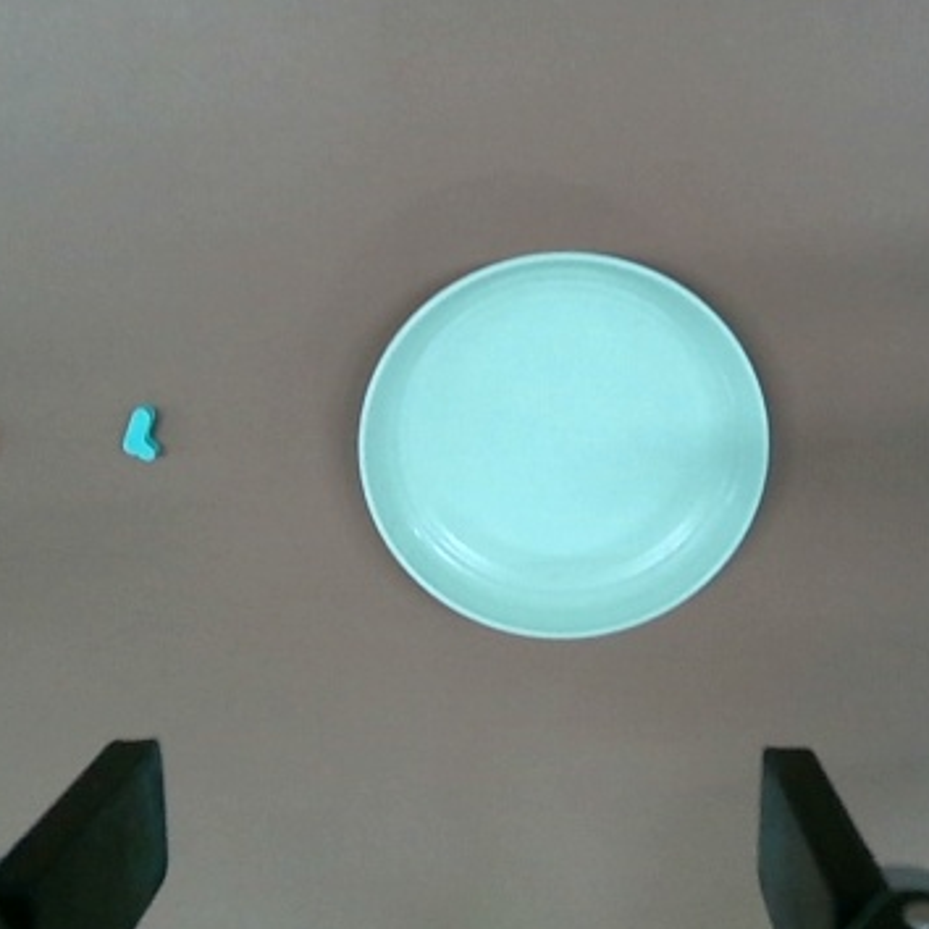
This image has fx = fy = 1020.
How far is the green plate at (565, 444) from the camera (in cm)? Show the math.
Real size ≈ 19.9 cm
Opposite edges: (358, 446), (770, 446)
Size in pixels = 770 − 358 = 412 px
Distance = focal length × real size / size in pixels = 1020 × 19.9 / 412 = 49.3 cm
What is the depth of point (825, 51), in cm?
46.1
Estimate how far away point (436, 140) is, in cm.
47.3
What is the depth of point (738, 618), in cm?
54.6
